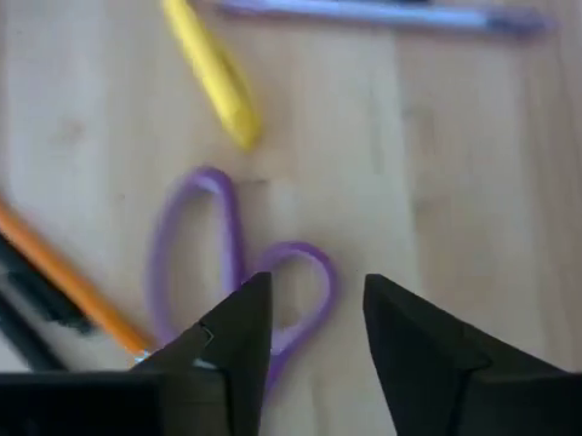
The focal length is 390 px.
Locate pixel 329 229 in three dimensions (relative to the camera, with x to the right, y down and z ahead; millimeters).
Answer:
(16, 5, 163)

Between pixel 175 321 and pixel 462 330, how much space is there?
0.408 feet

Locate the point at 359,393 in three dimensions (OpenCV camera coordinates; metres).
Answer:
(0.028, 0.071, 0.158)

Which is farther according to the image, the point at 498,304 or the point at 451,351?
the point at 498,304

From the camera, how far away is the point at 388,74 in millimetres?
165

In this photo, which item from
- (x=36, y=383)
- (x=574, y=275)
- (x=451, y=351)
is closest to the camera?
(x=36, y=383)

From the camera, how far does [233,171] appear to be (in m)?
0.168

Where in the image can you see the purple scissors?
(237, 276)

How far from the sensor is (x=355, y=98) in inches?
6.52

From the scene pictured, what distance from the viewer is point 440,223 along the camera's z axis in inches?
6.29

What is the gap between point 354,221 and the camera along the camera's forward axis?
0.533 ft

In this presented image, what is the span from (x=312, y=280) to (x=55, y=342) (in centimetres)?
11.7

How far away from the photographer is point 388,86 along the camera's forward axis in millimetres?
165

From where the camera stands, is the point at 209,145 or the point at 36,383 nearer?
the point at 36,383

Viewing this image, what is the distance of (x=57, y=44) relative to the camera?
0.179m

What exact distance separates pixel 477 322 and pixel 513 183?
5.8cm

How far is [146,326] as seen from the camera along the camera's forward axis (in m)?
0.166

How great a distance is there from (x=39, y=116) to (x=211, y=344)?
0.167m
